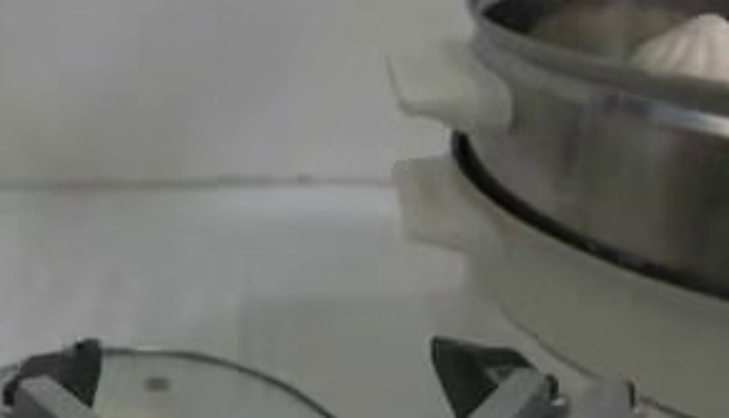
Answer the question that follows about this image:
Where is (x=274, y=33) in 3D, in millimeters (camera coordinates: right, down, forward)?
(-76, -146, 676)

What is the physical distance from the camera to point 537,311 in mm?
360

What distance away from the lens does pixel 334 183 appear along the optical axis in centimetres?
73.9

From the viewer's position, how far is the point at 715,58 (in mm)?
446

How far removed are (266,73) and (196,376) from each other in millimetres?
305

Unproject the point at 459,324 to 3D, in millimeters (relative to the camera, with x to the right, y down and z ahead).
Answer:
(58, 73, 549)

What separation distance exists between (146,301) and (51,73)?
0.806 ft

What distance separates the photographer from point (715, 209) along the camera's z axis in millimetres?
291

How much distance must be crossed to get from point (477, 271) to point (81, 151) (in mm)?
435

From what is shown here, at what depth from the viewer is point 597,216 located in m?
0.32

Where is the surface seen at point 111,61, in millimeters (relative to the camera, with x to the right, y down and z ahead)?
(-215, -125, 670)

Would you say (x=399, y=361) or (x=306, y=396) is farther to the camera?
(x=399, y=361)

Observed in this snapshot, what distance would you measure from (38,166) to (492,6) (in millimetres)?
460

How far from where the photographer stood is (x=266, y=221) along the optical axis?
2.197 feet

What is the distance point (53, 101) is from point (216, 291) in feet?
0.82

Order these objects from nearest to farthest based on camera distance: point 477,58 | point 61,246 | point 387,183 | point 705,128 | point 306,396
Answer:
1. point 705,128
2. point 477,58
3. point 306,396
4. point 61,246
5. point 387,183

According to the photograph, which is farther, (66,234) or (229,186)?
(229,186)

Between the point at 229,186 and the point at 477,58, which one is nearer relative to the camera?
the point at 477,58

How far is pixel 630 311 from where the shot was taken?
0.32 metres

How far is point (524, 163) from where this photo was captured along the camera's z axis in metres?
0.35

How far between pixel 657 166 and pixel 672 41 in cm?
18.8

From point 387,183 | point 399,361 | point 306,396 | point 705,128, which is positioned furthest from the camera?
point 387,183

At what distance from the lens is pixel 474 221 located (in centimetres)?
37.6
